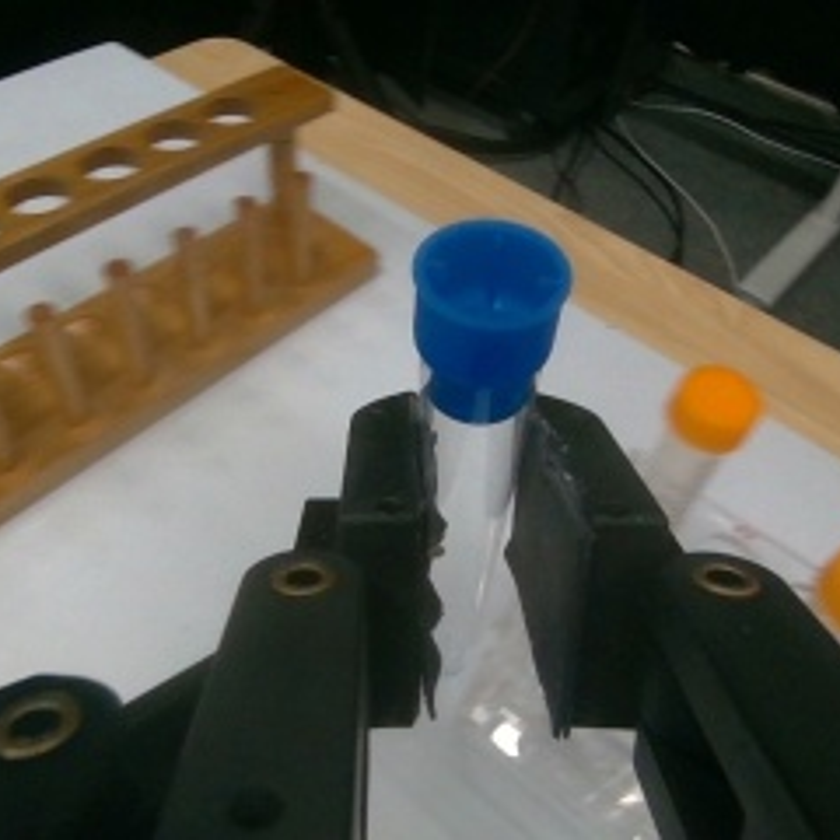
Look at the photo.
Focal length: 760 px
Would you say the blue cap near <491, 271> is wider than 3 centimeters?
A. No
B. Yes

A

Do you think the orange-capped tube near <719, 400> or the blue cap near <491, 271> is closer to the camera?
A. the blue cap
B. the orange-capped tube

A

